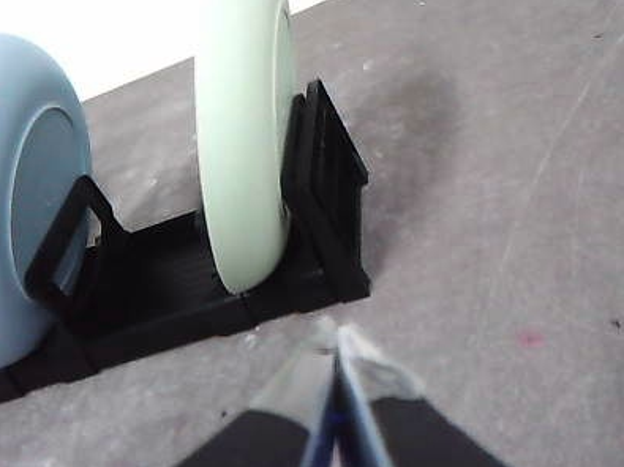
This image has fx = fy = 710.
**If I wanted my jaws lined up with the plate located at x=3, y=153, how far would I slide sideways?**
Left: 169 millimetres

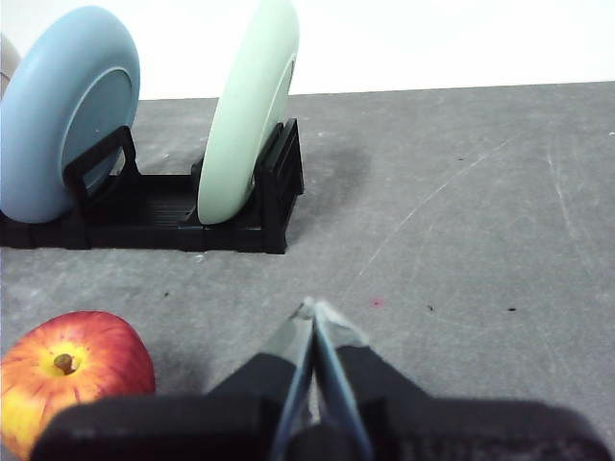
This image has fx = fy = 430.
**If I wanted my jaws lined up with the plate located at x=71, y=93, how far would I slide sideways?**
Left: 179 millimetres

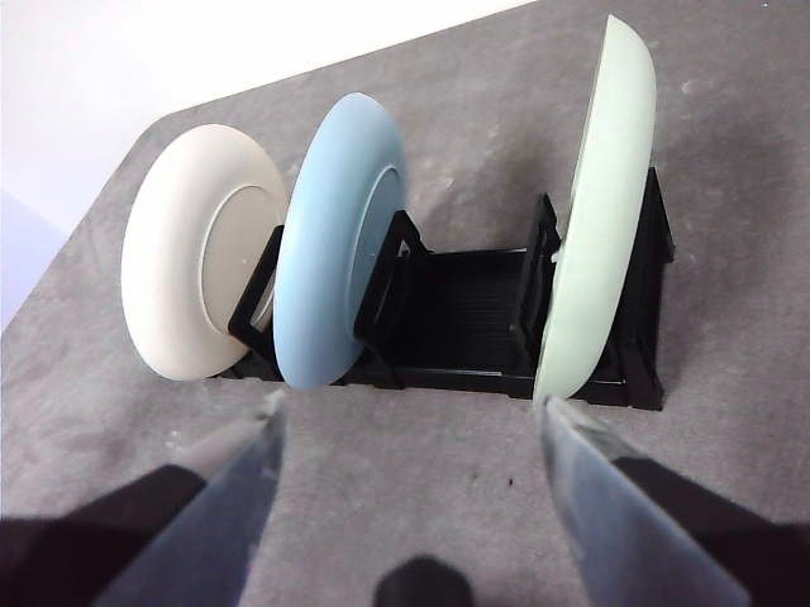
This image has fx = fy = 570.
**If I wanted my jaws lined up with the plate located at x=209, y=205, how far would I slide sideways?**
Left: 140 millimetres

